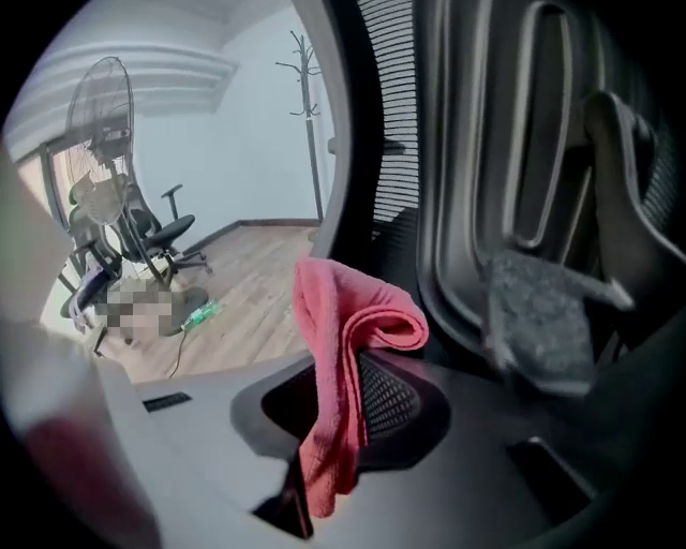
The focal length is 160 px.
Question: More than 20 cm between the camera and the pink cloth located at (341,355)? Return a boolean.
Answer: false

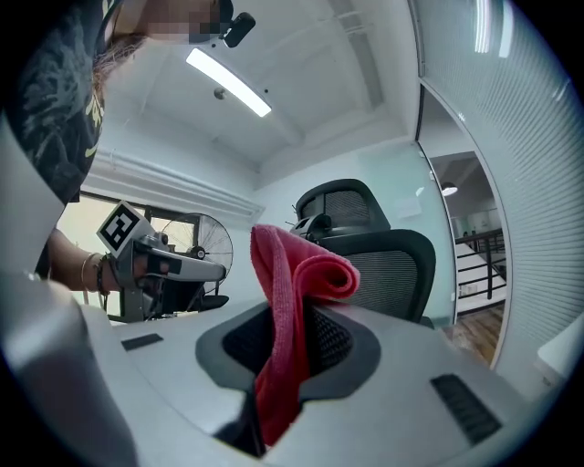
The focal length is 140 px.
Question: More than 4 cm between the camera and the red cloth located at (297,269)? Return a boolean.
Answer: true

